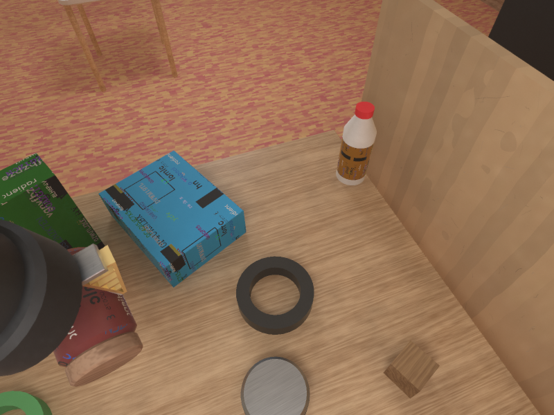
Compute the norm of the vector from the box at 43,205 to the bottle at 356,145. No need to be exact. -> 19in
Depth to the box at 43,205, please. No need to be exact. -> 19in
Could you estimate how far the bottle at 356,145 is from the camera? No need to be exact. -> 24in
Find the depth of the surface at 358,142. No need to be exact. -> 24in
